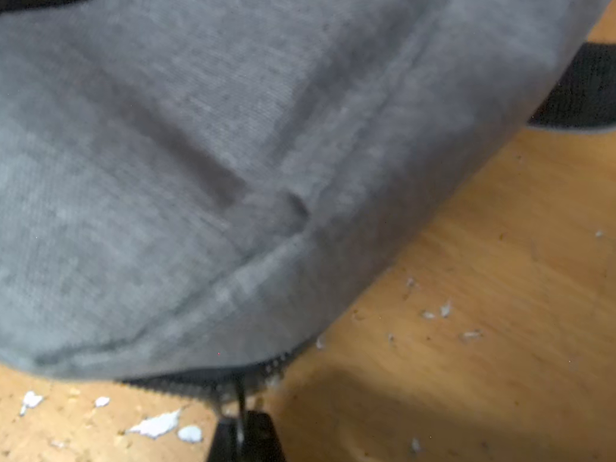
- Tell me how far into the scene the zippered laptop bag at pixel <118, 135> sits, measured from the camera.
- I'd say 2.6 in.
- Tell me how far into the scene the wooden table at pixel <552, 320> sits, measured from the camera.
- I'd say 5.0 in.
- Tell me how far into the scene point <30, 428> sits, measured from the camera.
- I'd say 4.3 in.
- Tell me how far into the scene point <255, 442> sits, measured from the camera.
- I'd say 3.2 in.
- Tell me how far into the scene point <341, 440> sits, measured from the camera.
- I'd say 4.4 in.
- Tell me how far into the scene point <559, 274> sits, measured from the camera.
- I'd say 5.2 in.
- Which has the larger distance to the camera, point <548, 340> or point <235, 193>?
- Point <548, 340> is farther.
